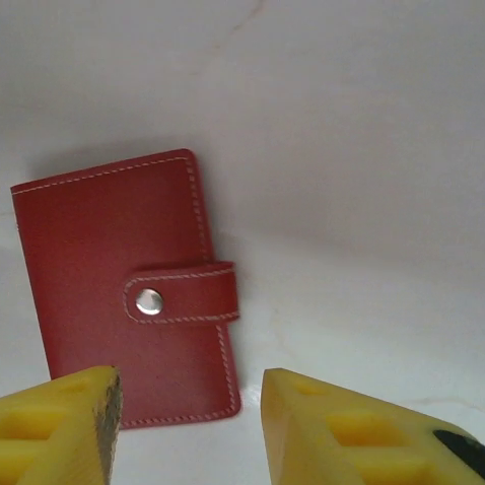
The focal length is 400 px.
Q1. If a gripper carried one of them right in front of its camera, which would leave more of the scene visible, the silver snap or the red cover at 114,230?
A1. The silver snap

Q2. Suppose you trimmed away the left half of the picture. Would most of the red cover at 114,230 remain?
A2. No

